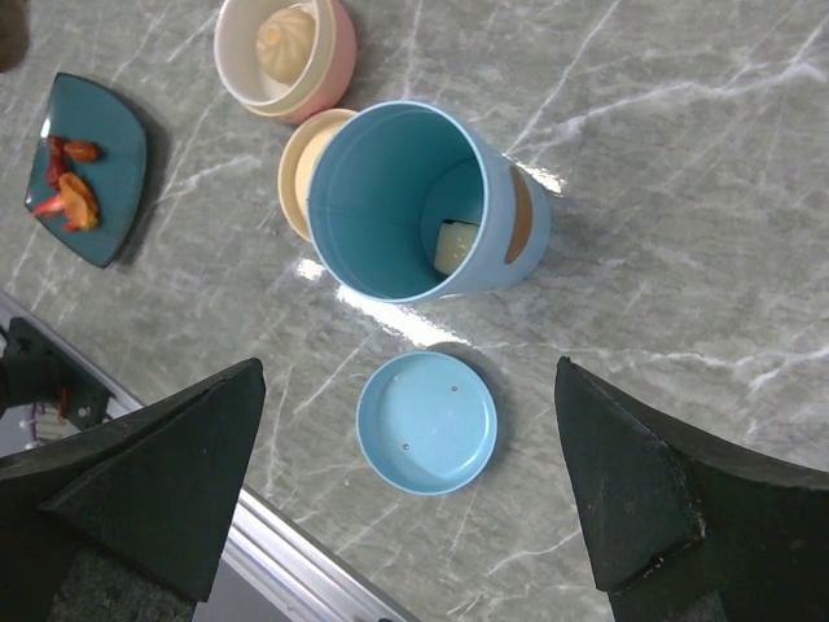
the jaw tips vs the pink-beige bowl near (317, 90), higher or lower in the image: lower
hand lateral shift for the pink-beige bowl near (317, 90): left 3.3 inches
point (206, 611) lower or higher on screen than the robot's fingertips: lower
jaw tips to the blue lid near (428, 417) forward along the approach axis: 4.7 inches
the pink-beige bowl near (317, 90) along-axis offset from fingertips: 12.5 inches
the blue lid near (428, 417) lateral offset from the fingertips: right 0.3 inches
